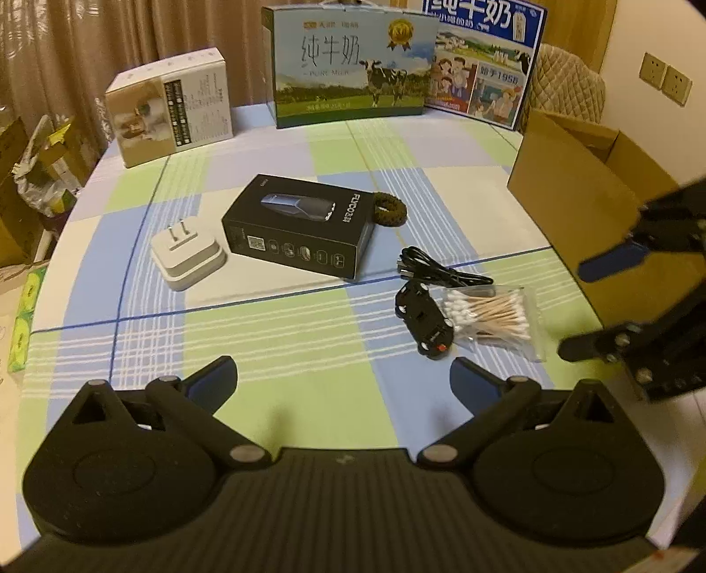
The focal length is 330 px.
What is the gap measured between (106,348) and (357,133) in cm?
44.9

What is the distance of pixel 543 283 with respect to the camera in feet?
1.00

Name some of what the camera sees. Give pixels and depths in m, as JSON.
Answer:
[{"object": "white carton", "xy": [170, 106], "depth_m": 0.373}, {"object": "desk", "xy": [336, 146], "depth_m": 0.452}, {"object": "open cardboard box", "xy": [574, 176], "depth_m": 0.281}]

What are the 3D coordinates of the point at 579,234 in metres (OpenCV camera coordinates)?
(0.257, -0.050, 0.292)

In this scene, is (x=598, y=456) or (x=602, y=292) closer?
(x=598, y=456)

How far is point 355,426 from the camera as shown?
0.21 meters

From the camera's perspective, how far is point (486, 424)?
69 millimetres

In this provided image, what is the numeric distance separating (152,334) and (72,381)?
9.6cm

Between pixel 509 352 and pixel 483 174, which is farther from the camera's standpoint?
pixel 483 174

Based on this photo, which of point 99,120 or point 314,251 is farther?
point 99,120

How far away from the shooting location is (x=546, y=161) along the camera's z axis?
0.32 meters

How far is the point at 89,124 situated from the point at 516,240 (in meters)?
1.61

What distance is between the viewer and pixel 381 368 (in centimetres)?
24.5

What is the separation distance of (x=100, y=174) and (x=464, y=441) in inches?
22.61

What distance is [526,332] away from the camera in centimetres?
25.2

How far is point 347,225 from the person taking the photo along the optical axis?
0.28m

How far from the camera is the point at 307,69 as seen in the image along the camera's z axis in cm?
41.8

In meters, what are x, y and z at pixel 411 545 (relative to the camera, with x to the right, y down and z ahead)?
(0.010, 0.041, 0.037)
